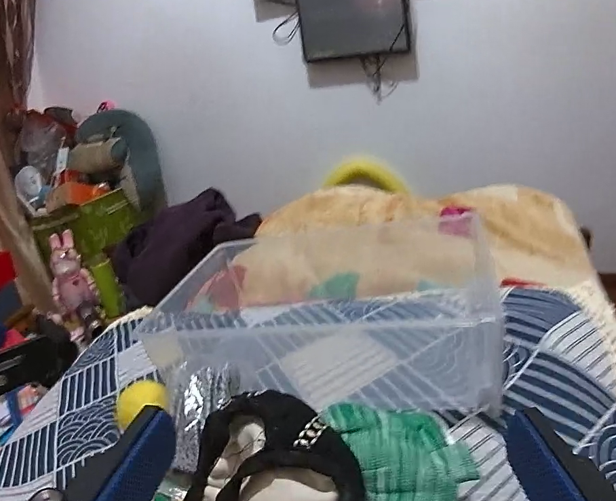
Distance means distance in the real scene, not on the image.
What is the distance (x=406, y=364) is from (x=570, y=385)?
0.110m

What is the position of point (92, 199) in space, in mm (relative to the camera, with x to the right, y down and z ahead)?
(-883, -227, 1557)

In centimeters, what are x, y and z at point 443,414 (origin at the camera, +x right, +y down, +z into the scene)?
(8.6, 10.3, 24.3)

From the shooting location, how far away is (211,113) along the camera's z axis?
5.624 feet

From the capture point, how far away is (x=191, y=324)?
1.170 feet

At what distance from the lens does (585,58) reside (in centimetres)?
119.0

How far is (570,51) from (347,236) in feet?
4.709

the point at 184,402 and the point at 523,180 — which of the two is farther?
the point at 523,180

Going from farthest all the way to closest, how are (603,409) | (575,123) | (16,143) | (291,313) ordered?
1. (16,143)
2. (575,123)
3. (291,313)
4. (603,409)

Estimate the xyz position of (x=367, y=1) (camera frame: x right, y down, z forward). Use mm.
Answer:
(192, -899, 1300)

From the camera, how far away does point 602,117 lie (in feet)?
4.099

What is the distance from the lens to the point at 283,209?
38.71 inches

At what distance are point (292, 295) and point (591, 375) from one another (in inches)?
11.39

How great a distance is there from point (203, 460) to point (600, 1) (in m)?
1.788

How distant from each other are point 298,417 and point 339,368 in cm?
8.5

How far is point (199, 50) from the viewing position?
1.614 m

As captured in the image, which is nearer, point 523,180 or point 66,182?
point 523,180

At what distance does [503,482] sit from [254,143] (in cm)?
166.7

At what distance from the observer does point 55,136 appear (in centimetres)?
175.0

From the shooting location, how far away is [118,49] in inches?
67.03

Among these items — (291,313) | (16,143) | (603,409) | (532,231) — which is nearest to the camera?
(603,409)

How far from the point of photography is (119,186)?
5.708ft

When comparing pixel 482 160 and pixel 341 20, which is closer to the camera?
pixel 341 20
